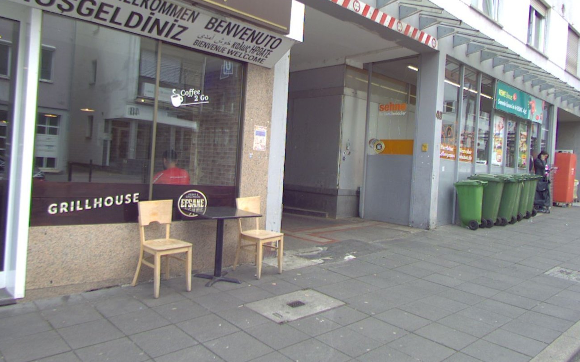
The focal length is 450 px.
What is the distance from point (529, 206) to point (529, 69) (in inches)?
129

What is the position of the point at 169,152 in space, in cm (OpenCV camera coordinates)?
(-150, -33, 543)

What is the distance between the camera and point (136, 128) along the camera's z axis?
7125mm

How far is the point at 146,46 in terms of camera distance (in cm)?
489

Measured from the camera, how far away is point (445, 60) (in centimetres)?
893

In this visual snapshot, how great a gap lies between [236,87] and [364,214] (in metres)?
5.35

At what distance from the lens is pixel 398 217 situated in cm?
949

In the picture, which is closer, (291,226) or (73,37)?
(73,37)

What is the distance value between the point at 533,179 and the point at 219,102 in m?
8.65

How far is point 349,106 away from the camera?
9.82 m

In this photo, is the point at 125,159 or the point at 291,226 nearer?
the point at 125,159

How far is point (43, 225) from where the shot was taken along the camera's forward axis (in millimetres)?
3778

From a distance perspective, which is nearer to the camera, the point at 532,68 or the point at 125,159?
the point at 125,159

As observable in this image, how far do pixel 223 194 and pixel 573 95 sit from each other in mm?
13427

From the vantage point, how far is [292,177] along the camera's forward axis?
1067 cm

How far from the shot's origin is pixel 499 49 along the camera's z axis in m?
9.91

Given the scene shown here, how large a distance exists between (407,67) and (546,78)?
449 cm

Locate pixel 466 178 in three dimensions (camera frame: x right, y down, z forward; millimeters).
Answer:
(3568, -56, 9412)

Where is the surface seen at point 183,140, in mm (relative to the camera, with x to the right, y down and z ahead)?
(-1476, -541, 6076)

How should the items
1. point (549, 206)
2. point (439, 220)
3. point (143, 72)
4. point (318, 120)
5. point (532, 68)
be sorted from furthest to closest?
point (549, 206)
point (532, 68)
point (318, 120)
point (439, 220)
point (143, 72)

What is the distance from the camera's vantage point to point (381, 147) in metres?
9.78

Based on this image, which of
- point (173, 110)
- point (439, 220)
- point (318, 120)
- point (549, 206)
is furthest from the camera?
point (549, 206)

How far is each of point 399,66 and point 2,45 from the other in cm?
814
